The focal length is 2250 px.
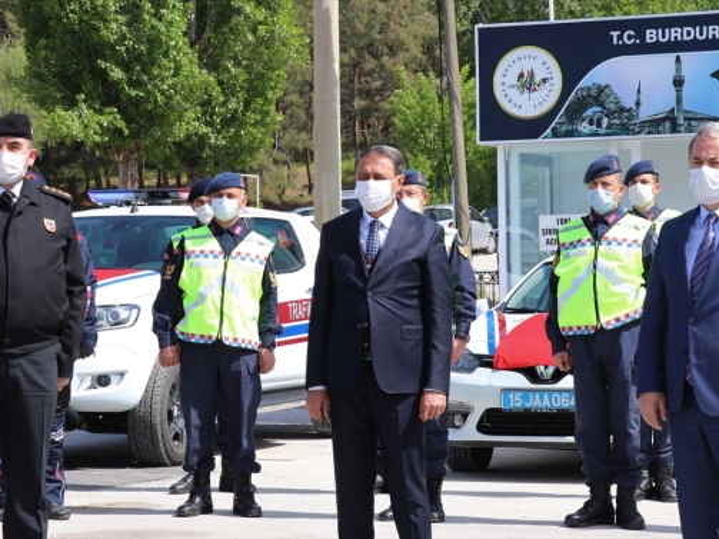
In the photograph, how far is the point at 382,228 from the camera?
32.6 feet

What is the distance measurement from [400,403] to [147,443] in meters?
6.94

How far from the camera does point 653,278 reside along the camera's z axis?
907 centimetres

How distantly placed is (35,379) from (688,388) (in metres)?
2.79

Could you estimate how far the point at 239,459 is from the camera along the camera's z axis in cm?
1336

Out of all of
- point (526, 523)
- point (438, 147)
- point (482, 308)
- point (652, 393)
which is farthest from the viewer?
point (438, 147)

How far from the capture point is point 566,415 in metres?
14.9

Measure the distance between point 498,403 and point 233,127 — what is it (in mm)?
42839

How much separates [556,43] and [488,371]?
12.1 m

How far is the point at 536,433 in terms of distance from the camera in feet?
49.4

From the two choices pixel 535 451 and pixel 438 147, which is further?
pixel 438 147

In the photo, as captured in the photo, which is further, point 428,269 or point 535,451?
point 535,451

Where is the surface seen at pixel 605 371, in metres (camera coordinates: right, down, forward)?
(1.40, 0.58, 12.81)

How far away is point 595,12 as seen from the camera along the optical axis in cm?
7045

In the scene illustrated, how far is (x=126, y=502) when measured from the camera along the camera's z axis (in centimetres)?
1429

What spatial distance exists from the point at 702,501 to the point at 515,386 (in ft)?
21.1

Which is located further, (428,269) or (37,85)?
(37,85)

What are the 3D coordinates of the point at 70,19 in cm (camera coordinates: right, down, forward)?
(-657, -569, 5115)

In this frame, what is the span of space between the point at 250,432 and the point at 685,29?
13.8m

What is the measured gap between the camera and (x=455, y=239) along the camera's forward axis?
13.5m

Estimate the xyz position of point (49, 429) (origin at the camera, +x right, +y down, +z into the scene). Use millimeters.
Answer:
(-1343, 693, 9728)

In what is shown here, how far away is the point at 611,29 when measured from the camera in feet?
87.4

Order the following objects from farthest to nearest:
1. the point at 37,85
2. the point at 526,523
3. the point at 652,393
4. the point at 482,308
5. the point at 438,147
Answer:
the point at 438,147, the point at 37,85, the point at 482,308, the point at 526,523, the point at 652,393
